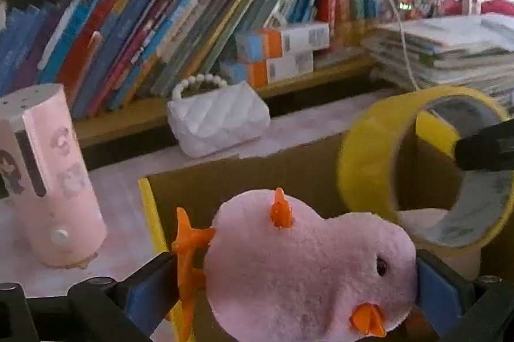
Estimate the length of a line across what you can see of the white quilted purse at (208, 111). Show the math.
Physical size ≈ 12.9 cm
Edge pixels: (169, 125), (259, 95)
Size in pixels = sqrt((259 - 169)^2 + (125 - 95)^2) = 95 px
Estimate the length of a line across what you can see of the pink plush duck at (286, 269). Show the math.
Physical size ≈ 6.3 cm
Edge pixels: (203, 269), (416, 269)
Size in pixels = 416 - 203 = 213 px
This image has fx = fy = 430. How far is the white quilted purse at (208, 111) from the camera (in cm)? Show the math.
Distance from the camera = focal length * physical size / size in pixels = 430 * 12.9 / 95 = 58.4 cm
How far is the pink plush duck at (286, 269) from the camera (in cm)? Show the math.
Distance from the camera = focal length * physical size / size in pixels = 430 * 6.3 / 213 = 12.7 cm
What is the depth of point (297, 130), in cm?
62.0
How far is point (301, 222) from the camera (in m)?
0.125
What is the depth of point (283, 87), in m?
0.678
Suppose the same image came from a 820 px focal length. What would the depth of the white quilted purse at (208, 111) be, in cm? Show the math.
Distance from the camera = focal length * physical size / size in pixels = 820 * 12.9 / 95 = 111.3 cm
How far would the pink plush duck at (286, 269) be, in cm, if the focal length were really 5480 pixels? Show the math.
Distance from the camera = focal length * physical size / size in pixels = 5480 * 6.3 / 213 = 162.1 cm
